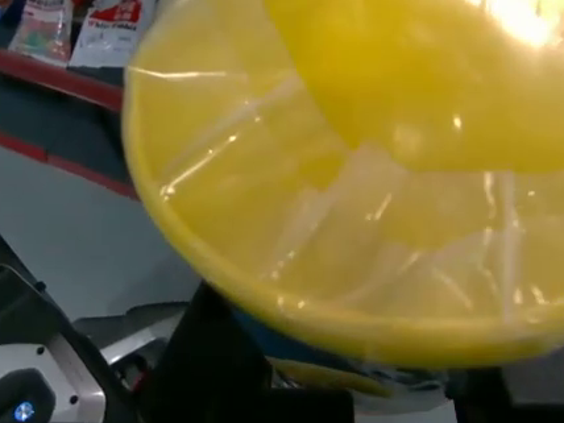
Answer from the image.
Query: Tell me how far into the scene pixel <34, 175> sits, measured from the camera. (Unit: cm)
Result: 128.7 centimeters from the camera.
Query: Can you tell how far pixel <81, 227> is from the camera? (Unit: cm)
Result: Pixel <81, 227> sits about 121.2 centimeters away.
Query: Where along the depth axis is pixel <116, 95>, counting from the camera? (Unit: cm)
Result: Depth: 72.1 centimeters.
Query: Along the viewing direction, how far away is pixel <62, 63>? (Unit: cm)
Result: It's roughly 75.6 centimeters from the lens.
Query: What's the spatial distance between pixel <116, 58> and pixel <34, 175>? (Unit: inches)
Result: It comes to 28.7 inches.
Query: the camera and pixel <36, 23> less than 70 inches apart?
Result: Yes
